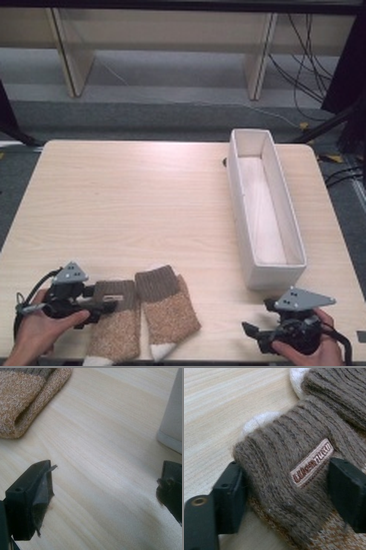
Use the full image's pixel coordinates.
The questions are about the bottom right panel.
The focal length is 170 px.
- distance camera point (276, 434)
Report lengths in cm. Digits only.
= 8.9
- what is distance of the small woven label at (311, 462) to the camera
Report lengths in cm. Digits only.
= 8.9
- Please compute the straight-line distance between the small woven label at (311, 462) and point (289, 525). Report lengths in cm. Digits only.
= 3.8
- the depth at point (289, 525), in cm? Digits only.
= 9.3
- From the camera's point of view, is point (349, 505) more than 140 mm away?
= no
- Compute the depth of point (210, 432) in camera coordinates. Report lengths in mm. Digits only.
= 121
